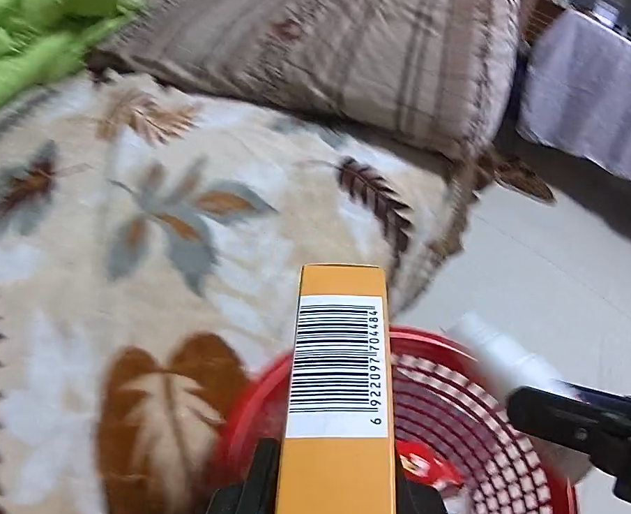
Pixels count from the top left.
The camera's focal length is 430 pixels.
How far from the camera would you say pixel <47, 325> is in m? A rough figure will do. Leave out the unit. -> 0.23
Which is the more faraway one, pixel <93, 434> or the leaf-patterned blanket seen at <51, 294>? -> leaf-patterned blanket seen at <51, 294>
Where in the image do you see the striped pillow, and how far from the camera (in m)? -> <351, 42>, 0.48 m
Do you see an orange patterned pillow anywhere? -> no
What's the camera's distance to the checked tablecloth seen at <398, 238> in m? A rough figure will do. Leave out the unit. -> no checked tablecloth in view
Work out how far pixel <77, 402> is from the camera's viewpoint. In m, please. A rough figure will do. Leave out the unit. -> 0.20
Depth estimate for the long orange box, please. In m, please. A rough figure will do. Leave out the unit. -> 0.09
